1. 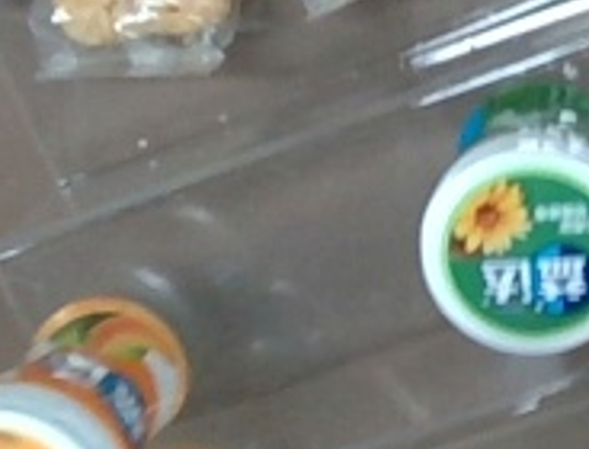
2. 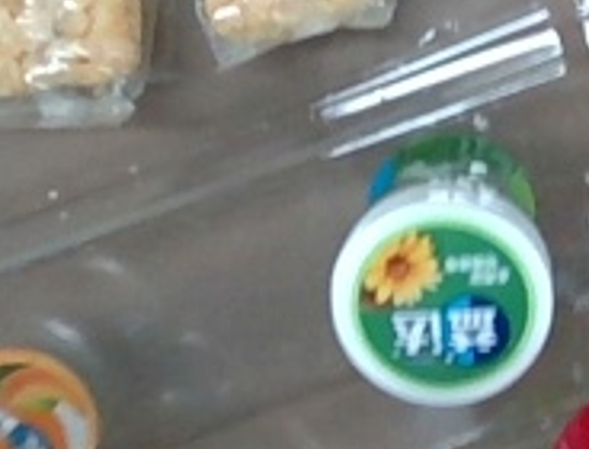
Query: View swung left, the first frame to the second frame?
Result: No.
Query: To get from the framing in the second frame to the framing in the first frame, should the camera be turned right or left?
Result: Left.
